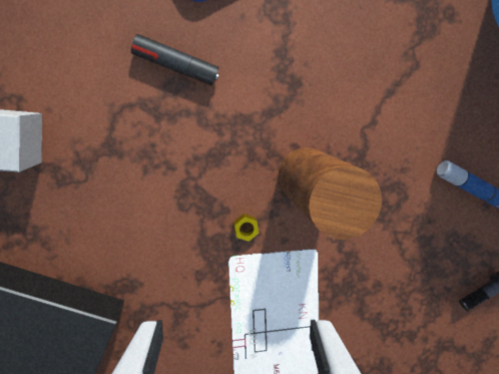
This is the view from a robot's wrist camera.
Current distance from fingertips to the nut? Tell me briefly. roughly 0.083 meters
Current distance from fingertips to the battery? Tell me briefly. roughly 0.126 meters
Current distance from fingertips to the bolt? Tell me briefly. roughly 0.190 meters
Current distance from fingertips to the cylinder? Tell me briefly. roughly 0.065 meters
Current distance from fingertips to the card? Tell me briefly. roughly 0.104 meters
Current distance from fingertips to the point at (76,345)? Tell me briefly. roughly 0.109 meters
